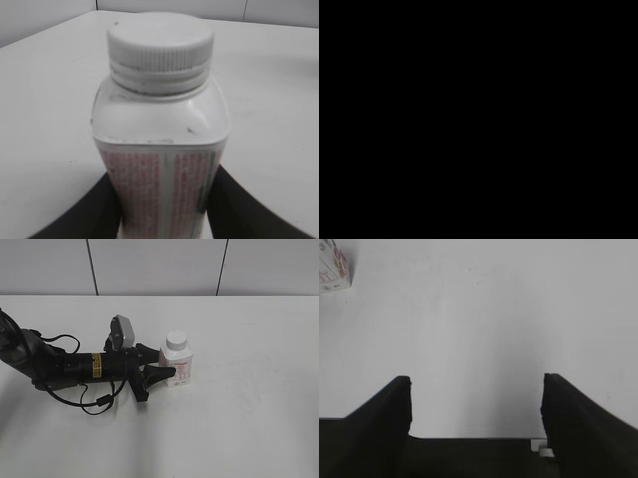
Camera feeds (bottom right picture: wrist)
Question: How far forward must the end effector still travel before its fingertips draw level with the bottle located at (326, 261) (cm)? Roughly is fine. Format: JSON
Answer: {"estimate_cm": 29}

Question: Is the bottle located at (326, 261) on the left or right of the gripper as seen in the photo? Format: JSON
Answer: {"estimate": "left"}

